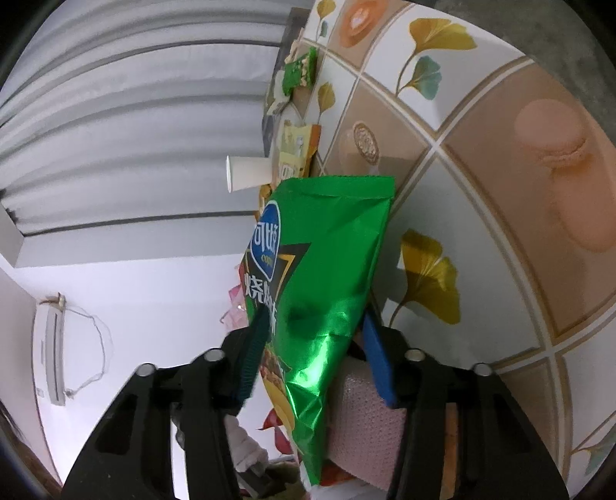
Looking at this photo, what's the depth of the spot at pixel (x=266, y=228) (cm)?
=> 17.7 cm
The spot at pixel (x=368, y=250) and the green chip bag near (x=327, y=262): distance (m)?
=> 0.024 m
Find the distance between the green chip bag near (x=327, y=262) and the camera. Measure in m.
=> 0.128 m
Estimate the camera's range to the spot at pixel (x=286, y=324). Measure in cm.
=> 13.8 cm
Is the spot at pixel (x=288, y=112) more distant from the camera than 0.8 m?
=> Nope
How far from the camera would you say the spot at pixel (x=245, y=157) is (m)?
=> 0.481 m
